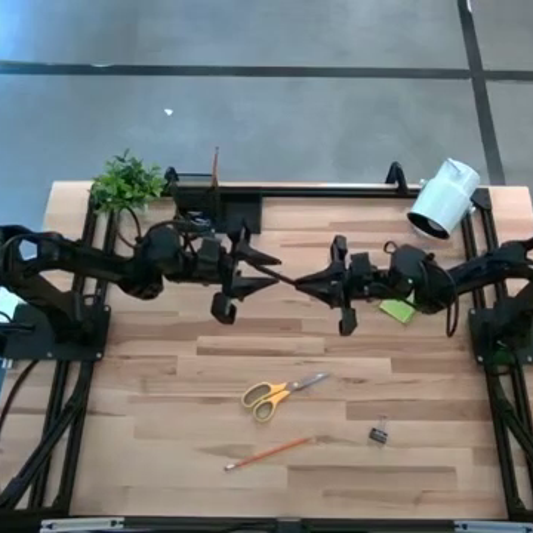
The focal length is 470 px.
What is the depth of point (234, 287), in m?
0.79
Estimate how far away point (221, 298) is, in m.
0.78
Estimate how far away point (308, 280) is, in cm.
84.9
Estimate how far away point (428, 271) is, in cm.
78.3
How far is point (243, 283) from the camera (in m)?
0.80
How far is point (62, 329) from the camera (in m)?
0.91
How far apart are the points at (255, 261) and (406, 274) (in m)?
0.26
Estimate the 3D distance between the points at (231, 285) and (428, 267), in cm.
33.0
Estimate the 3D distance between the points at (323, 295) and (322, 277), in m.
0.03
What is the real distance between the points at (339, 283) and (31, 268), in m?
0.50
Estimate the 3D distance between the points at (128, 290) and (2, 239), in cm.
21.5
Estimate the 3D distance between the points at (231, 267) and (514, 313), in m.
0.53
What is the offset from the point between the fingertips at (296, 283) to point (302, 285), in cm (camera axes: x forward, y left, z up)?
-0.7, -1.0, -0.2
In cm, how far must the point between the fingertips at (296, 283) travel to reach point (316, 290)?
3.7
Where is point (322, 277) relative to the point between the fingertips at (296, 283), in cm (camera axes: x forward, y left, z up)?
-0.2, -4.5, 1.1
